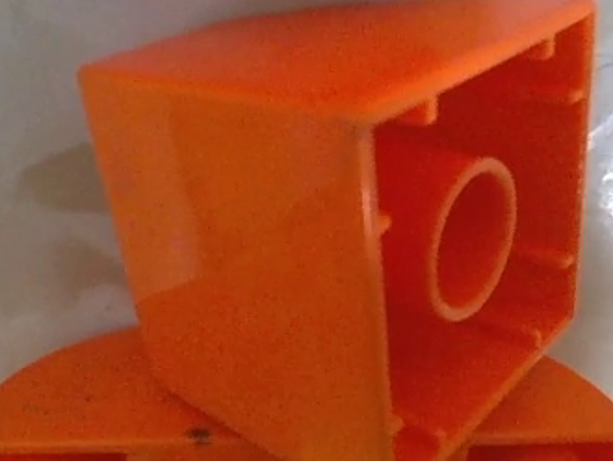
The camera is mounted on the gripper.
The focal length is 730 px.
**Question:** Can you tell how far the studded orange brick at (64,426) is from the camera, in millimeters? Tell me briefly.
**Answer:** The camera is 67 mm from the studded orange brick at (64,426).

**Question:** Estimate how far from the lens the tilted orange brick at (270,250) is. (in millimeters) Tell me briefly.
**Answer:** The camera is 49 mm from the tilted orange brick at (270,250).

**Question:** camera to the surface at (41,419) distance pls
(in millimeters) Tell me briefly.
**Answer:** About 68 mm from the camera.

